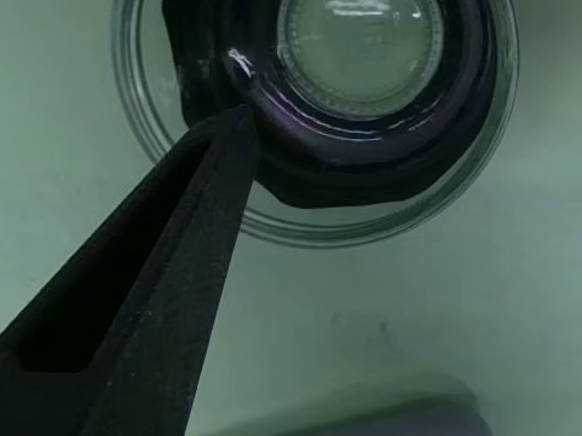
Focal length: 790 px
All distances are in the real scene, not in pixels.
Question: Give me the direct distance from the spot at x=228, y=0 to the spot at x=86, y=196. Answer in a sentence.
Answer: The direct distance between the spot at x=228, y=0 and the spot at x=86, y=196 works out to 7.7 cm.

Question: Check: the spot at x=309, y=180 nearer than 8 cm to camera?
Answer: No

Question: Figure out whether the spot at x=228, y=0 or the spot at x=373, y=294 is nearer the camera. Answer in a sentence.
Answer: In the comparison between the spot at x=373, y=294 and the spot at x=228, y=0, the closer to the camera is the spot at x=228, y=0.

